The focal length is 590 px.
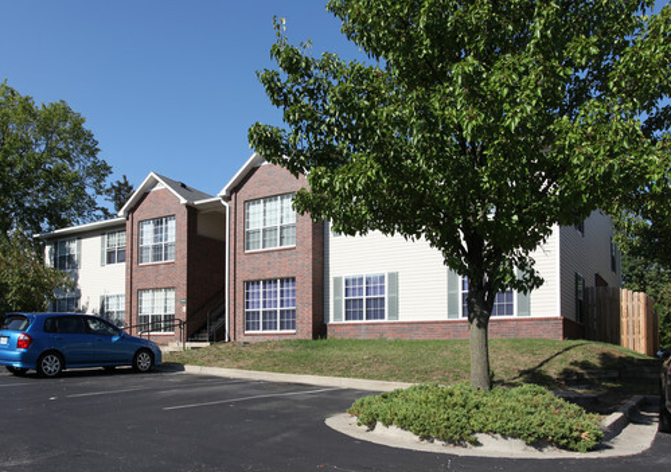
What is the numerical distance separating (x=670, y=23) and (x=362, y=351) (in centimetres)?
1222

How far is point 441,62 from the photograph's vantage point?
8.78 metres

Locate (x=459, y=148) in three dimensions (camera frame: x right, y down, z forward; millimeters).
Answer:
(1693, -1195, 8192)

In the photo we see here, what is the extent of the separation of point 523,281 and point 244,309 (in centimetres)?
1581

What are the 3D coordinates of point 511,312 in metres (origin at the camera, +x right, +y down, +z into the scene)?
(5.39, 2.35, 18.24)

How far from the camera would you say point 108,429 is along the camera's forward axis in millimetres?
7933

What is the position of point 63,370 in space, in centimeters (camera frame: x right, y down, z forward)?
(-730, 362, 1574)

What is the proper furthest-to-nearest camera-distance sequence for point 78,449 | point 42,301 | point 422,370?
point 42,301
point 422,370
point 78,449

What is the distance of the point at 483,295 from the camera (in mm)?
9108

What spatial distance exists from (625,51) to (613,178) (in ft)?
6.36

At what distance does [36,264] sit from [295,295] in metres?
13.9

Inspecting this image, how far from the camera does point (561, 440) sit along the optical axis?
7.09m

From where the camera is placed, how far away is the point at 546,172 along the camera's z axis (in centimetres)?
849

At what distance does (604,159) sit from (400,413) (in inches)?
160

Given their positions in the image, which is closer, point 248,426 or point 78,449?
point 78,449

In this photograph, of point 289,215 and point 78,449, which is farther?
point 289,215

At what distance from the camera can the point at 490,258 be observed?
362 inches

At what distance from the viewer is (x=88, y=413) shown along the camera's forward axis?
30.4ft

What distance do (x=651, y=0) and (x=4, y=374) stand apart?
54.1 feet

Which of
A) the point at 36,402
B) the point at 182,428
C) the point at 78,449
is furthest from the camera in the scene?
the point at 36,402

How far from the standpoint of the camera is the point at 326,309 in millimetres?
21925

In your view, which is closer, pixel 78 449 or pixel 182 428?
pixel 78 449

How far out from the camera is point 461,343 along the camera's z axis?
690 inches
